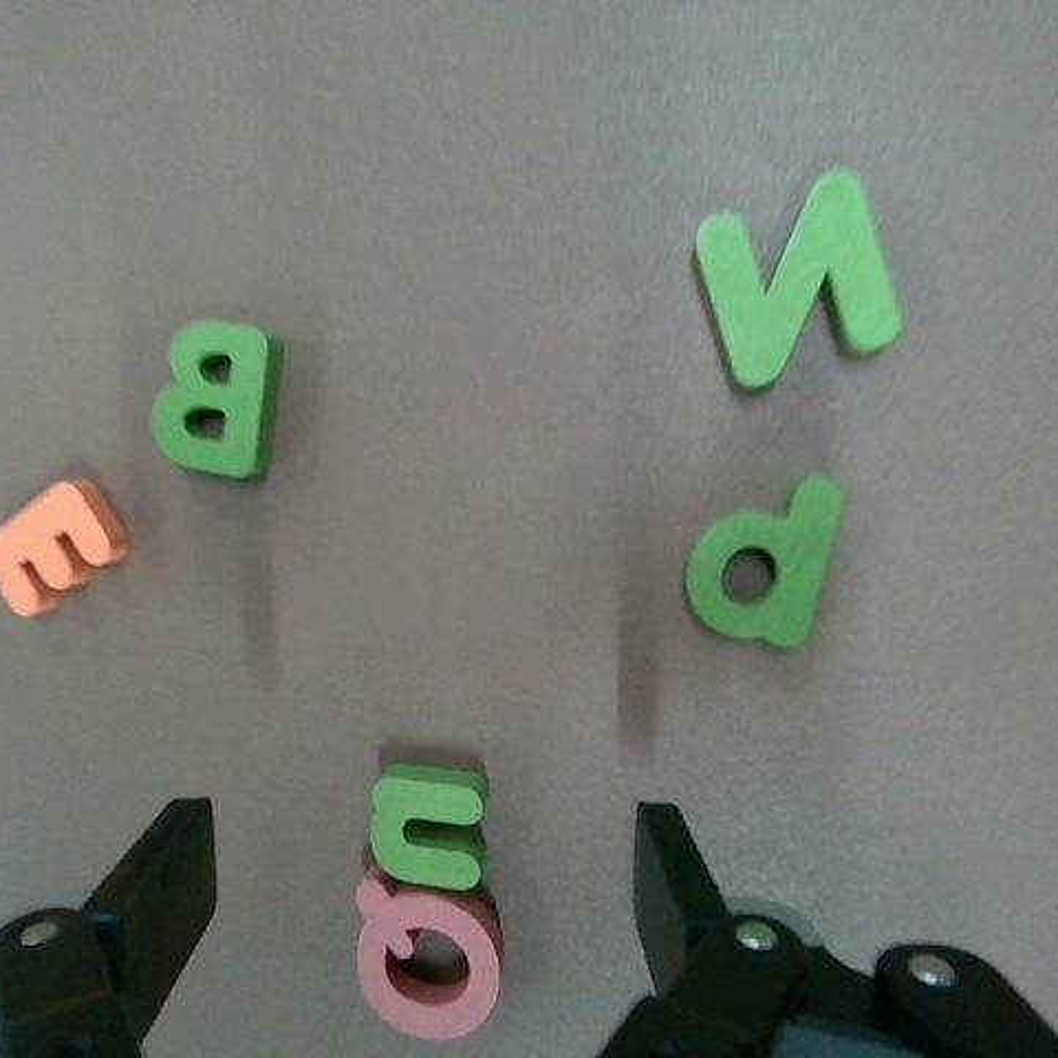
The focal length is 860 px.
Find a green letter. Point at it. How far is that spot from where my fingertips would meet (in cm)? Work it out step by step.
Where the fingertips would meet: pixel (423, 861), depth: about 16.4 cm
Green letter: pixel (426, 821), depth: about 18.8 cm
Forward = object depth - fingertip depth = 18.8 - 16.4 = 2.4 cm
Right of the fingertips: about -0.1 cm
Down from the fingertips: about 0.0 cm
Distance = sqrt(forward^2 + right^2 + down^2) = sqrt(2.4^2 + (-0.1)^2 + 0.0^2) = 2.4 cm
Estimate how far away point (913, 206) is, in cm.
15.4
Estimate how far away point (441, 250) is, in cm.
17.2
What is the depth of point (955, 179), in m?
0.15
